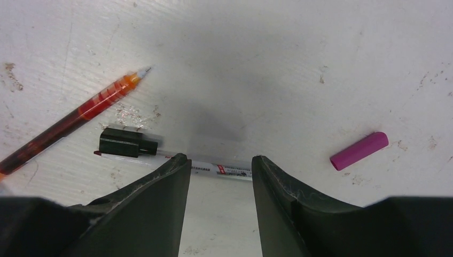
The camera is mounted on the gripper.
fingertip-to-red translucent stick pen at <117, 90> lateral offset (mm; use signs: + is left) = 57
the magenta cap at <375, 142> left/right of gripper = right
tool tip to the red translucent stick pen at <117, 90> along axis (mm) = 17
the magenta cap at <375, 142> depth along approach from the fingertips (mm) = 19
